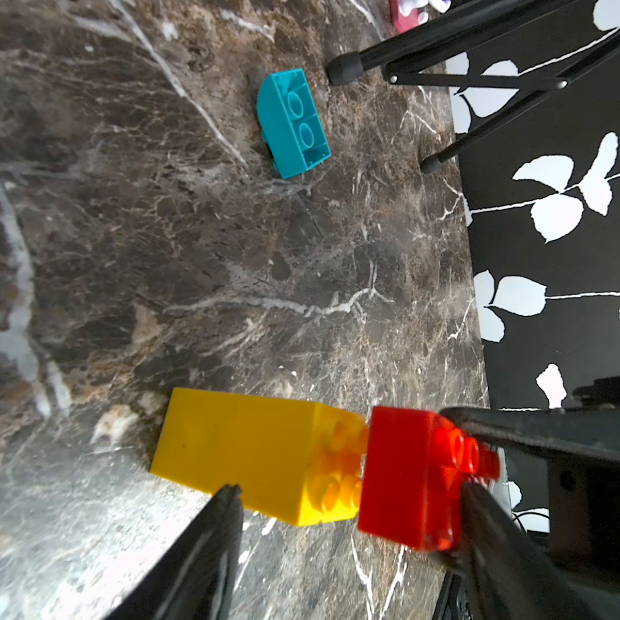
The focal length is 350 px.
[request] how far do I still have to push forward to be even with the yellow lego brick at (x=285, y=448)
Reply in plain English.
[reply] The approach-axis offset between the TCP and the yellow lego brick at (x=285, y=448) is 0.013 m.
